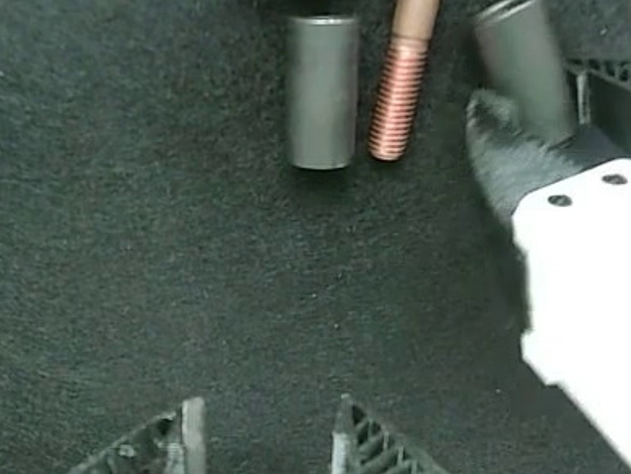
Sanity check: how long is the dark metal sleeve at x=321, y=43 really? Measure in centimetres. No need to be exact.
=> 3
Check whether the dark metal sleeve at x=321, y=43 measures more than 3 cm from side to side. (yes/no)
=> No.
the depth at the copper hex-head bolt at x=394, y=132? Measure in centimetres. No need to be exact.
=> 18
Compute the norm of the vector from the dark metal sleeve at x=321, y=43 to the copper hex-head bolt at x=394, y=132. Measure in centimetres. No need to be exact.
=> 3
